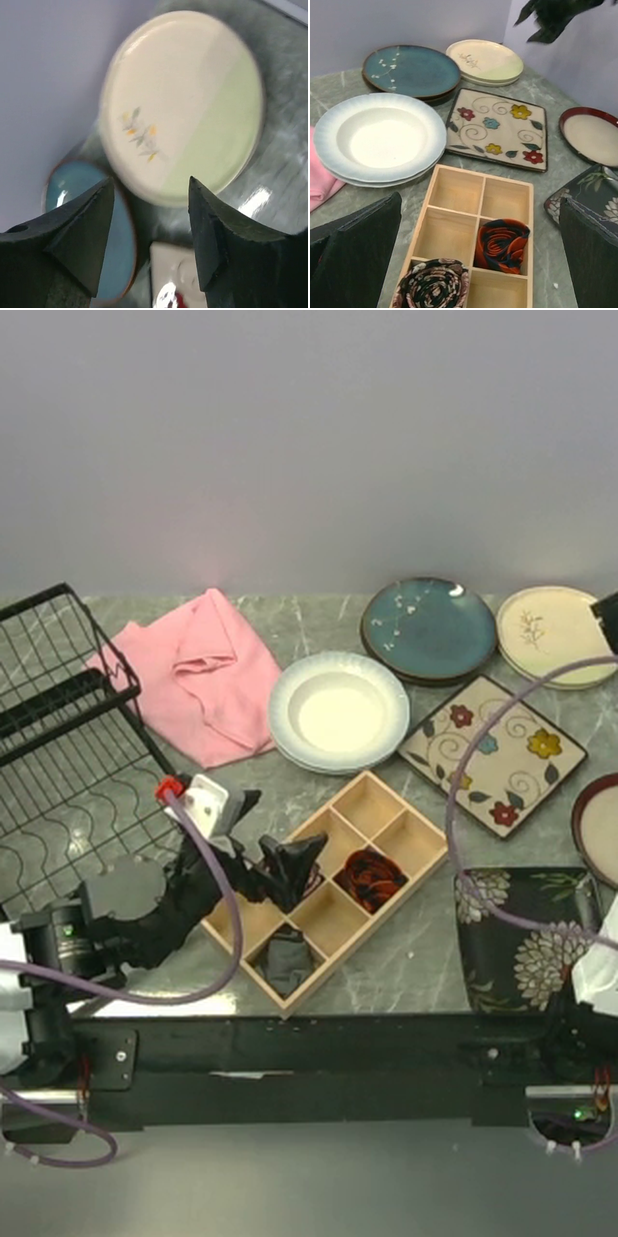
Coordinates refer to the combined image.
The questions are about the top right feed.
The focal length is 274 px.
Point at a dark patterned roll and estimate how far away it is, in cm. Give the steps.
Pixel: (430, 305)
Opposite edges: (394, 296), (466, 296)
Size in pixels = 466 - 394 = 72 px
Actual size ≈ 7.7 cm
Depth = focal length · actual size / size in pixels = 274 · 7.7 / 72 = 29.3 cm
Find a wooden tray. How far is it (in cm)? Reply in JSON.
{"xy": [480, 176], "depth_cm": 43.6}
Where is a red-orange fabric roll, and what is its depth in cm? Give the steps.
Pixel: (502, 244)
Opposite edges: (496, 270), (506, 219)
Size in pixels = √((506 - 496)² + (270 - 219)²) = 52 px
Actual size ≈ 6.8 cm
Depth = focal length · actual size / size in pixels = 274 · 6.8 / 52 = 35.8 cm
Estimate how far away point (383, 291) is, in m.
0.348
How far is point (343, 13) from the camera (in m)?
0.555
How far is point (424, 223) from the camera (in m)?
0.383
